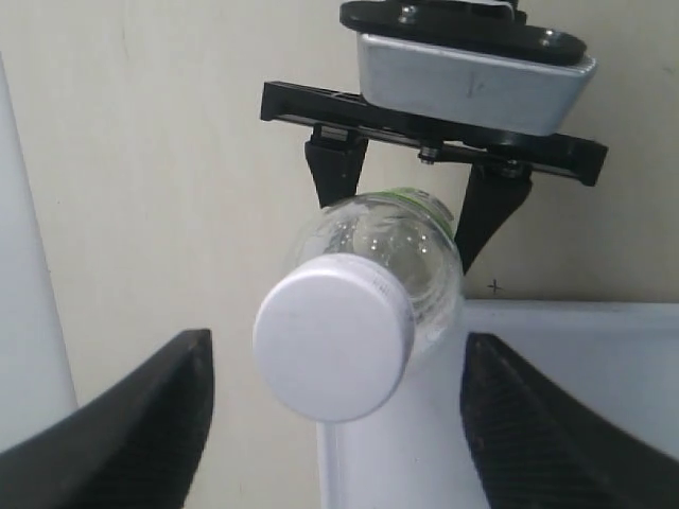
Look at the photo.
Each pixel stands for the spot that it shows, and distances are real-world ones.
Operator: How much is the distance from pixel [202, 141] to pixel [192, 197]? Tell me briefly.
Robot: That's roughly 4.4 cm.
Operator: How much is the distance from pixel [72, 111] to pixel [213, 453]? Tell me briefly.
Robot: That's roughly 30.5 cm.
Operator: How much is the distance from pixel [533, 215] to pixel [53, 461]? Tell me briefly.
Robot: That's roughly 29.7 cm.
Operator: Find the distance between pixel [53, 461] and the camera. Tell me briefly.
Robot: Approximately 6.7 cm.
Operator: How far off is pixel [533, 215] from whoever took this picture? Tell me briefly.
Robot: About 31.8 cm from the camera.
